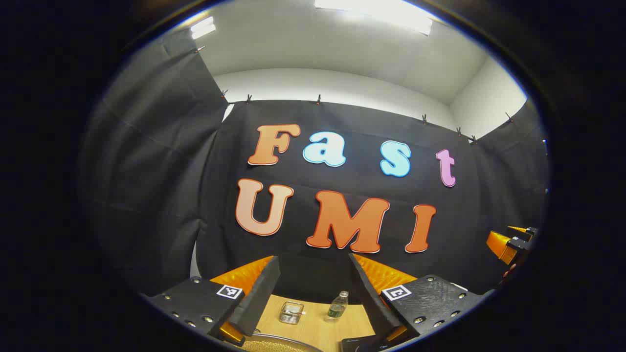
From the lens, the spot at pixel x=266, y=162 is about sixty-eight centimetres away.
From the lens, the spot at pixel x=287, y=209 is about sixty centimetres away.
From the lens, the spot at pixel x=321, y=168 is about sixty-five centimetres away.
